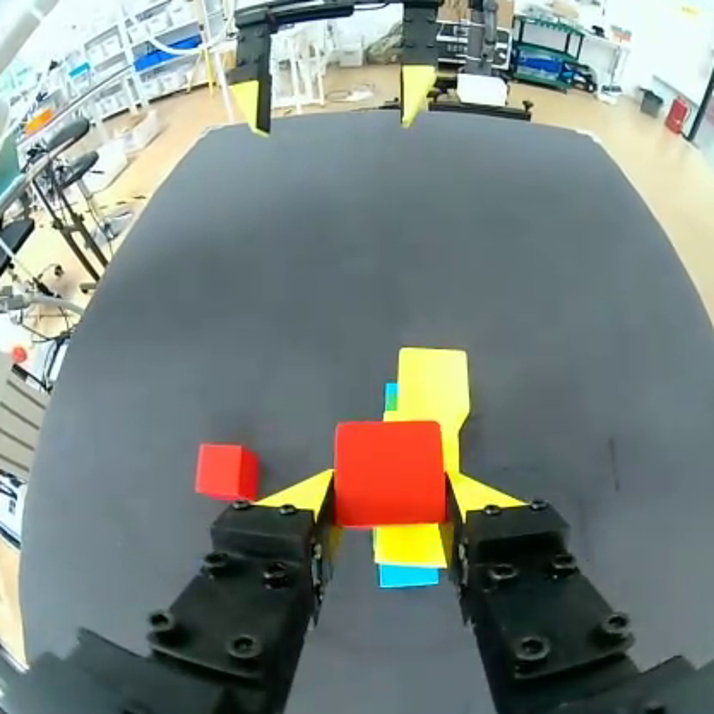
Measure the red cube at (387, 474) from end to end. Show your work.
Actual span ≈ 3.0 cm
Edge pixels: (334, 474), (444, 474)
Span in the image = 444 - 334 = 110 px
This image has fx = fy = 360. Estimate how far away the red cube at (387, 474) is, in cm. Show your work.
Distance from the camera = focal length × actual span / span in the image = 360 × 3.0 / 110 = 9.8 cm
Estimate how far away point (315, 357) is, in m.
0.256
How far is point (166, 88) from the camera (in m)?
2.794
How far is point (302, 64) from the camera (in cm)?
201.8
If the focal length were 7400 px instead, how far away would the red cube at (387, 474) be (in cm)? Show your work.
Distance from the camera = focal length × actual span / span in the image = 7400 × 3.0 / 110 = 201.8 cm
